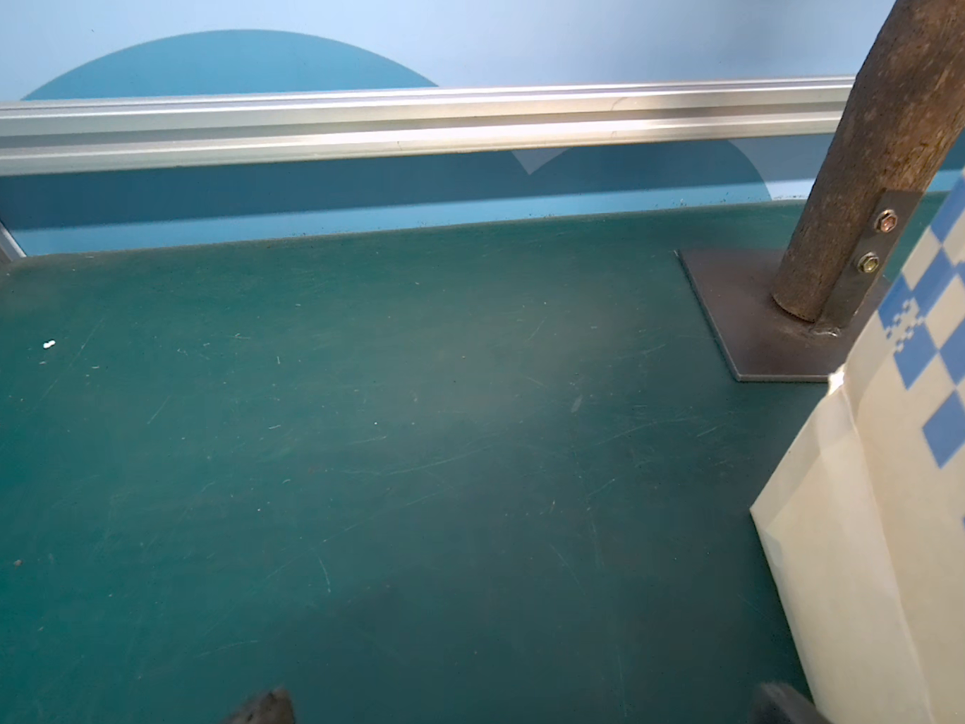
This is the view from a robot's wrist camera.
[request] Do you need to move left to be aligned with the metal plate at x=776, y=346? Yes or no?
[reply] No.
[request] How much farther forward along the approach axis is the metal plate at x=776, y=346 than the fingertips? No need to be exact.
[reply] 20 cm.
